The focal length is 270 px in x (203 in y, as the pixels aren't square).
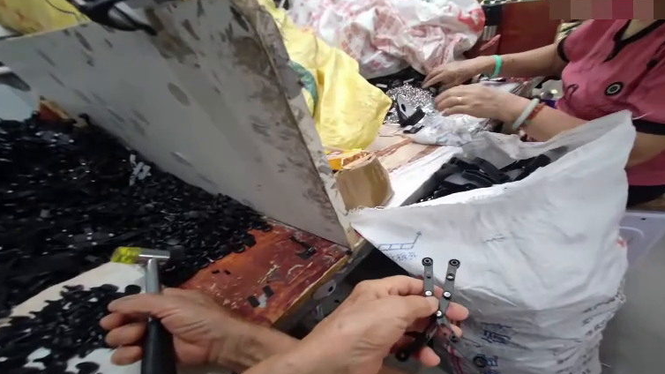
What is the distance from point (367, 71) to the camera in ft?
2.699

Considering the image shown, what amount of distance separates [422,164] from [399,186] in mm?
91

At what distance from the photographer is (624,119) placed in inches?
10.81

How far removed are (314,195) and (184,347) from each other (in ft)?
0.679

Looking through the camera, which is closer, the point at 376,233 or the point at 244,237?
the point at 376,233

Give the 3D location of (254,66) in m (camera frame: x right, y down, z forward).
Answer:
(-0.046, -0.096, 0.195)

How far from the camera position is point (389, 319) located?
0.156 meters

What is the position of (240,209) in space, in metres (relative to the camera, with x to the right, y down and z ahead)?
(-0.142, 0.050, 0.456)

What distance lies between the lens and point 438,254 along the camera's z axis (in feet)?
1.088

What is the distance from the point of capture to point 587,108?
0.489 m

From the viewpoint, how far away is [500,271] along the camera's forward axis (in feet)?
0.986

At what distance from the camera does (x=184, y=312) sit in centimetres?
23.6

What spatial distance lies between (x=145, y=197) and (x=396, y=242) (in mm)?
453

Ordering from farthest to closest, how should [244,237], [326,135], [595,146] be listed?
[326,135] > [244,237] > [595,146]

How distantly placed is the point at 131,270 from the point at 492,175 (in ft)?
1.732

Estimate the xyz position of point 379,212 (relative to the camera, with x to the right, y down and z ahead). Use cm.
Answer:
(6.4, 4.7, 36.7)

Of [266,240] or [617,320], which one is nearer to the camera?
[266,240]

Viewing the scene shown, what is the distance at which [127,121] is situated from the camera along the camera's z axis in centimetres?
47.7

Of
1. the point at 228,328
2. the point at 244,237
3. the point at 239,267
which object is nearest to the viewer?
the point at 228,328

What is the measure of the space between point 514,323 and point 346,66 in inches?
29.84

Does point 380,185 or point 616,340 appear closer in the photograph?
point 380,185

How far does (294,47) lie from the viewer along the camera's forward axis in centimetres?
58.4

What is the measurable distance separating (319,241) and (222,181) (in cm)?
19.5
